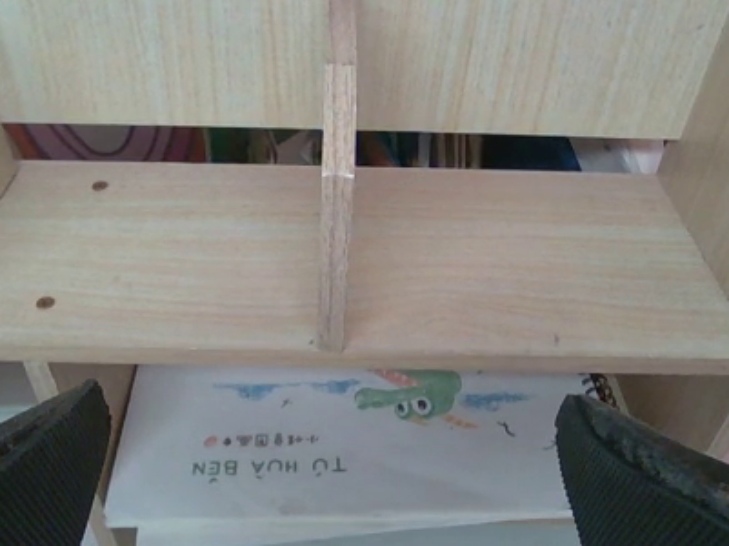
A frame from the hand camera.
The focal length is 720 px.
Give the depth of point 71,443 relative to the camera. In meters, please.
0.126 meters
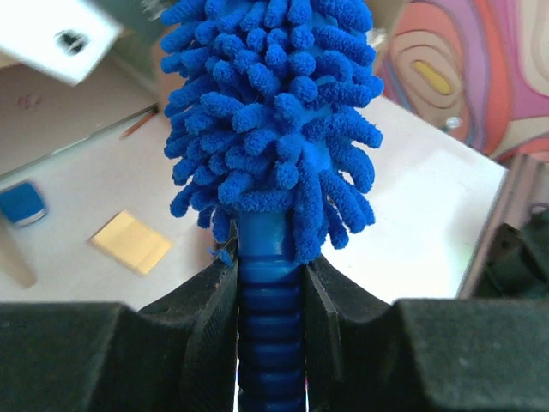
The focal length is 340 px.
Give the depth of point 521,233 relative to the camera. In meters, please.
0.389 meters
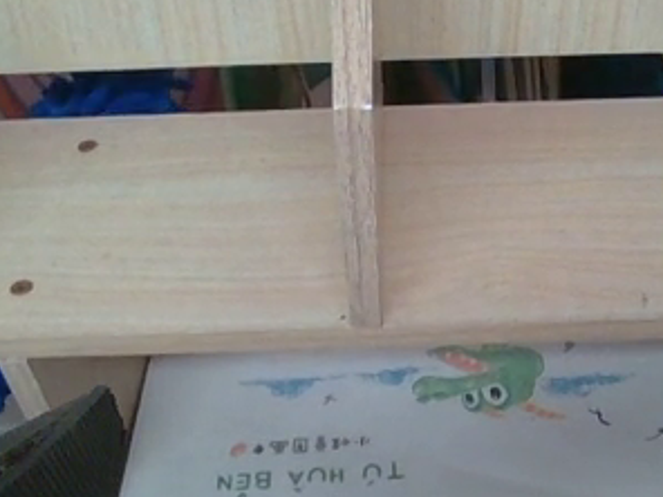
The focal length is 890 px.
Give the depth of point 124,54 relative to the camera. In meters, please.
0.399 meters
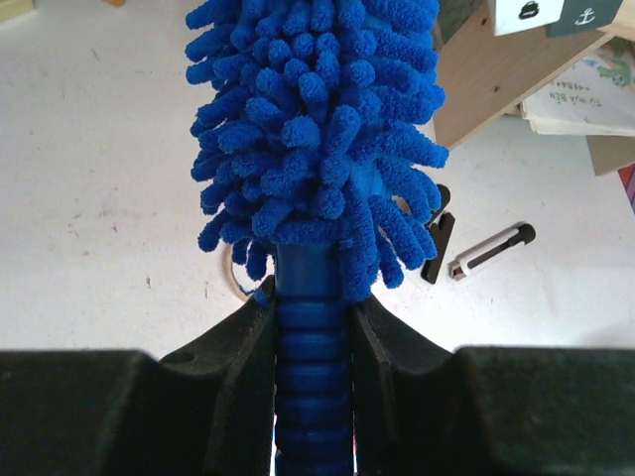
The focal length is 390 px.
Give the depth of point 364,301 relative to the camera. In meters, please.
0.114 meters
